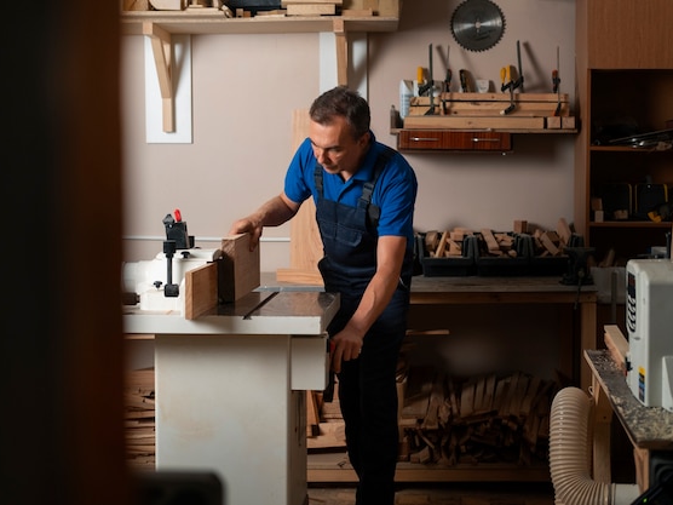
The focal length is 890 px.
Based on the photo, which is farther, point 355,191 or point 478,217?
point 478,217

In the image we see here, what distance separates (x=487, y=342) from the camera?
4.80 m

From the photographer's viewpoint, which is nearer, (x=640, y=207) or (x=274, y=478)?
(x=274, y=478)

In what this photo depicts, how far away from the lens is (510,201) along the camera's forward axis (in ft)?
15.5

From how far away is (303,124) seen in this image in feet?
15.1

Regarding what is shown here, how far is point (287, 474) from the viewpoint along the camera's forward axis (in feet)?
8.72

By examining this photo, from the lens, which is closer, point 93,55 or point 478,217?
point 93,55

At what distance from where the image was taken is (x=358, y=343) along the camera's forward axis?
282 centimetres

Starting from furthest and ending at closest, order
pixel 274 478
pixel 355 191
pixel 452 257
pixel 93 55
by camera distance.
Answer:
pixel 452 257 > pixel 355 191 > pixel 274 478 > pixel 93 55

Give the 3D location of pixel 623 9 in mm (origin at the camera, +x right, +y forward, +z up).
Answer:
(1405, 4363, 1189)

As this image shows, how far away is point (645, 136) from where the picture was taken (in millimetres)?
4387

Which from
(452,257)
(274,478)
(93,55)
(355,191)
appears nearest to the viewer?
(93,55)

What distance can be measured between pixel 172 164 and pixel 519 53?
193 centimetres

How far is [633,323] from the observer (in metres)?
2.25

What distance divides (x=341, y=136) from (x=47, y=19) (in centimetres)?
274

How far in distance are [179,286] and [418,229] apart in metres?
2.29

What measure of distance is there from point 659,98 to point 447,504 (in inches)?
93.9

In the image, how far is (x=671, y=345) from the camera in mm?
2104

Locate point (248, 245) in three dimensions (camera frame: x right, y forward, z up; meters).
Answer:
(-0.30, 3.04, 0.02)

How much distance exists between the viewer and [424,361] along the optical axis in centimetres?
482

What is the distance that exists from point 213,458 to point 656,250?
1559 mm

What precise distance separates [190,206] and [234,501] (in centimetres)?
243

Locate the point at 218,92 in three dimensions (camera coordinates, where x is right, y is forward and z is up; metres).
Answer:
(-0.63, 4.79, 0.86)
